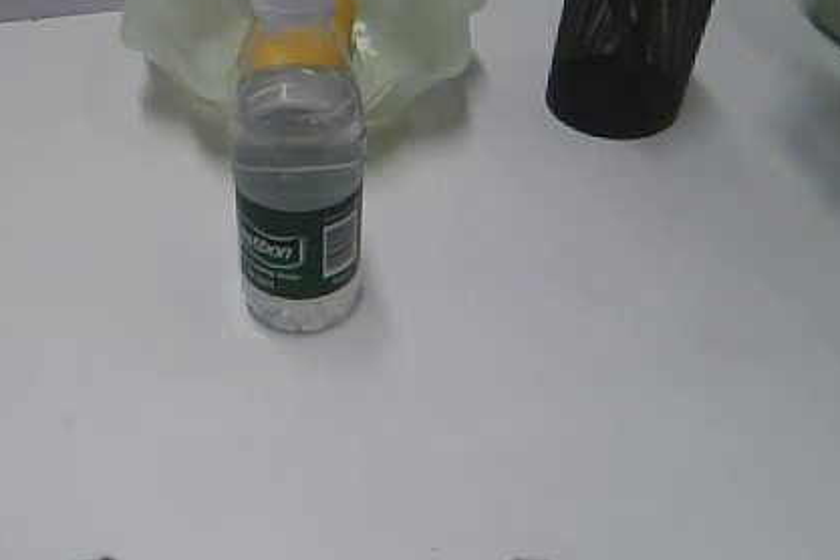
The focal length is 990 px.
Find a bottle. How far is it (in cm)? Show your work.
Pixel: (297, 109)
Endpoints: (233, 142), (363, 134)
Apparent size = sqrt((363 - 233)^2 + (142 - 134)^2) = 130 px
Real size: about 5.4 cm
Distance = focal length * real size / apparent size = 990 * 5.4 / 130 = 41.1 cm
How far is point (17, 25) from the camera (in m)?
0.671
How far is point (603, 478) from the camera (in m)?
0.421
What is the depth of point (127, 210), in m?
0.541
